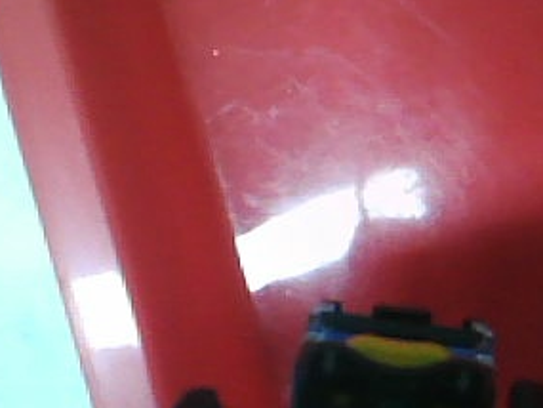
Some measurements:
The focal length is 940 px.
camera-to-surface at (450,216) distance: 18.4 centimetres
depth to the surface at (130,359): 16.7 centimetres
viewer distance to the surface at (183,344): 17.3 centimetres
